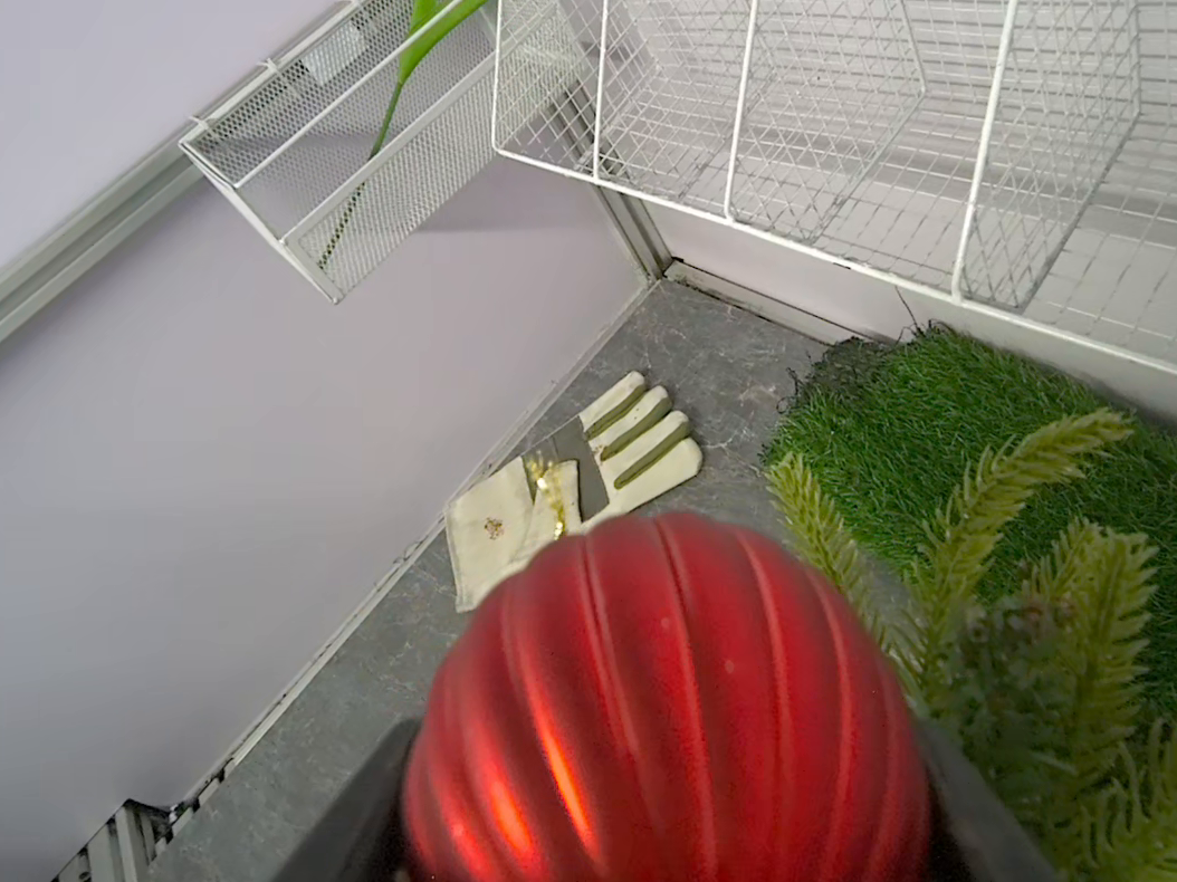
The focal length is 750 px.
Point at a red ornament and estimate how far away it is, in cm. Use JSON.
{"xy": [666, 796], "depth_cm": 6.3}
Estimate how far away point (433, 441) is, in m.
0.767
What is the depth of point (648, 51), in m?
0.587
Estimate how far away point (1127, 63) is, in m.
0.328
